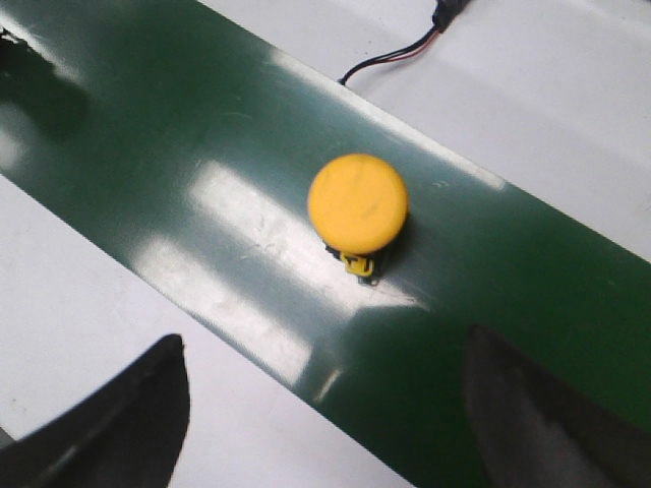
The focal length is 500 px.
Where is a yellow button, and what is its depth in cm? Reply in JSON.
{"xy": [358, 200], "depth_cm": 19.4}
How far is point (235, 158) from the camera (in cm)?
27.6
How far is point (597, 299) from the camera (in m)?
0.236
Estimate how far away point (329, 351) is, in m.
0.250
